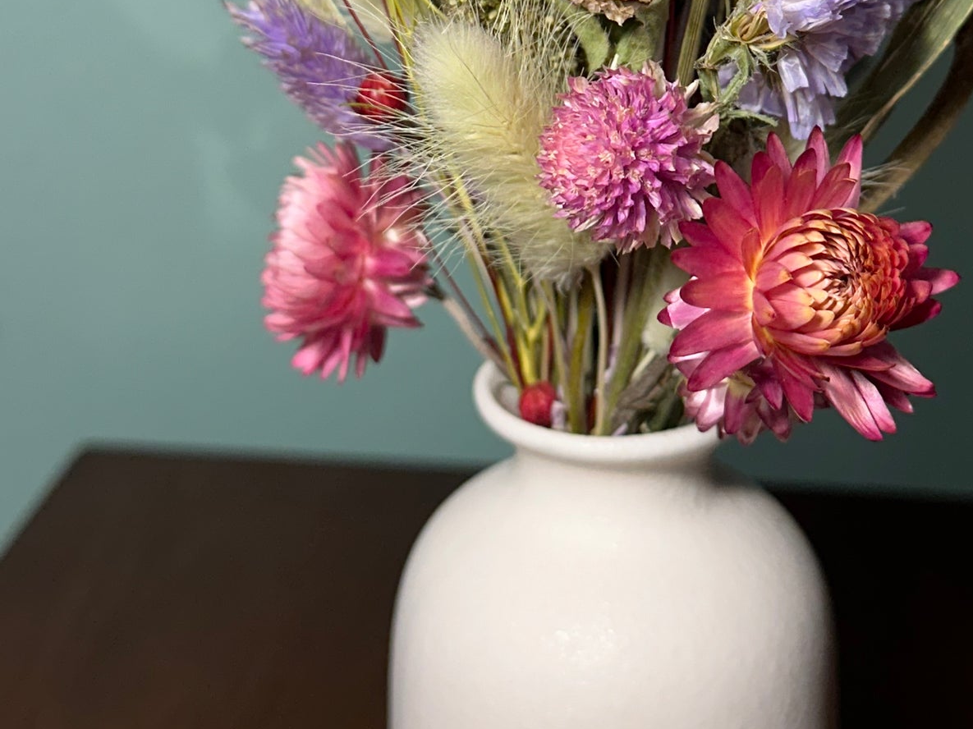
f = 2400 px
Roughly how long would you say the vase rim at column 584, row 447 is in cm? Return JSON.
Answer: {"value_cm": 3.3}
Width across the pink strawflower at column 804, row 291, please. Use cm. Return JSON.
Answer: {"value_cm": 4.1}
What distance is the vase rim at column 584, row 447 from the camera at in cm? Return JSON.
Answer: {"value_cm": 34.1}
How far into the scene is the pink strawflower at column 804, row 291, counting from the camera in cm? Return JSON.
Answer: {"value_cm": 30.2}
